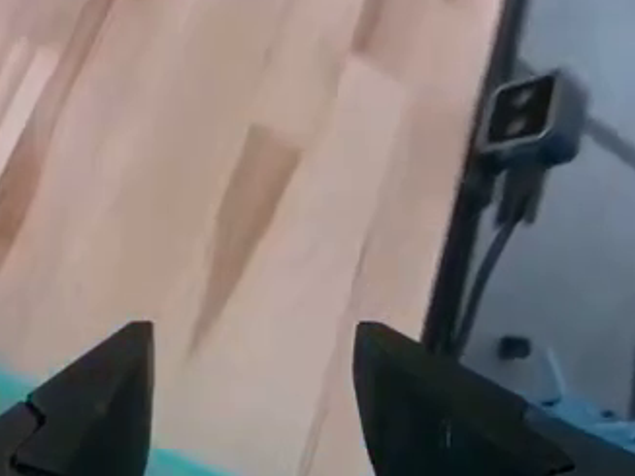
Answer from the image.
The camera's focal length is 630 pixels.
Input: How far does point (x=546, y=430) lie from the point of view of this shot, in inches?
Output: Roughly 2.9 in from the viewpoint.
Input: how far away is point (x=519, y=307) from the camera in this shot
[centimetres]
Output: 170.2 cm from the camera.
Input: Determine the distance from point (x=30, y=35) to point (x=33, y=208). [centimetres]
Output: Straight line: 7.6 cm.
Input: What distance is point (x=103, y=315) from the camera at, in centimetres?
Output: 25.6 cm, roughly.
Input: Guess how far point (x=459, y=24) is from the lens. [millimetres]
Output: Maybe 407 mm.
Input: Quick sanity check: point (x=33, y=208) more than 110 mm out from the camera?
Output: Yes
